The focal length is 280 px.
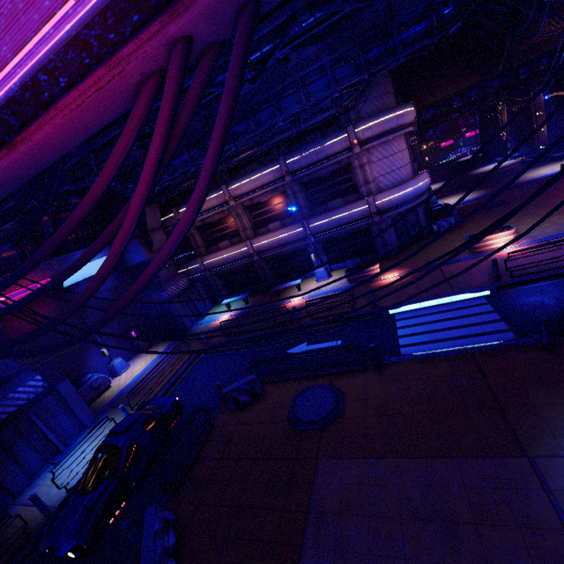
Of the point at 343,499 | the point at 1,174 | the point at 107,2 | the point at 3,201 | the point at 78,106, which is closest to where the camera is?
the point at 107,2

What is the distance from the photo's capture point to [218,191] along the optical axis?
2178 cm

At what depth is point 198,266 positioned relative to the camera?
25.0 meters

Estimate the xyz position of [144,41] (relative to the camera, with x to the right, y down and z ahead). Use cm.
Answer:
(-84, -148, 174)

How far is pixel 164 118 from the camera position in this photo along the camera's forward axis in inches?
79.4

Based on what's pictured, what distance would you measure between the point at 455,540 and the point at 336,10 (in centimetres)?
963

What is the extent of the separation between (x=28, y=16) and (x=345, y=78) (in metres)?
12.2

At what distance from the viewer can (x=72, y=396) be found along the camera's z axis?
14.5 meters

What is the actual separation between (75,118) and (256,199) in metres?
20.8

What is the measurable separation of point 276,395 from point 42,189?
10.1m

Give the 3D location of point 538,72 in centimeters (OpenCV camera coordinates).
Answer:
(2104, -1720, 2317)

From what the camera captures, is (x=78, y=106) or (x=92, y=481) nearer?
(x=78, y=106)

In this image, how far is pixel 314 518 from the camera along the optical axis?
6.78 m

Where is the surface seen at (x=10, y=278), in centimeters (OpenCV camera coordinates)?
(-330, -5, 342)

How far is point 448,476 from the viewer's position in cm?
652

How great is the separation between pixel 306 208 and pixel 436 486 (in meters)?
18.0

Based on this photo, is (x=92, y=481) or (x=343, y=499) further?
(x=92, y=481)

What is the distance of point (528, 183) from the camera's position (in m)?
24.3

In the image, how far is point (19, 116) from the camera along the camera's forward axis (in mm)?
2152

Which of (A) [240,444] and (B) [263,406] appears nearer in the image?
(A) [240,444]

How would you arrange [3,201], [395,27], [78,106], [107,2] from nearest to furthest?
[107,2]
[78,106]
[3,201]
[395,27]

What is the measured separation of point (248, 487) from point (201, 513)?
1473mm

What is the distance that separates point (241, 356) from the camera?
16031mm
